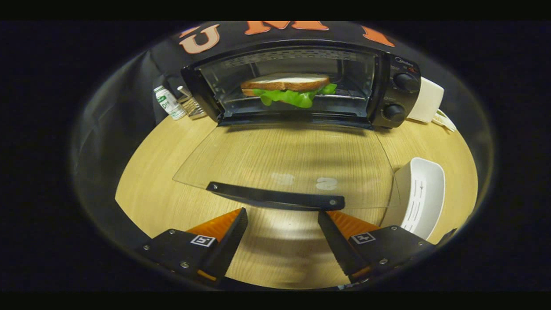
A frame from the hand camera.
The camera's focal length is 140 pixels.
<question>Find the black toaster oven and give the pixel. Don't guess: give 'N/A' if it isn't shown.</question>
<answer>(304, 85)</answer>
<question>Does the surface at (313, 108) sit beyond the 10 cm mark from the camera? Return a boolean.</question>
<answer>True</answer>
<question>The surface at (387, 228) — depth?</question>
<answer>6.8 cm</answer>
<question>Find a small bottle and give the pixel. Don't guess: give 'N/A' if it isn't shown.</question>
<answer>(168, 102)</answer>
<question>Find the distance between the sandwich at (286, 88) and the surface at (196, 94). Don't guess: give 'N/A' if it isn't shown.</question>
<answer>18.8 cm</answer>
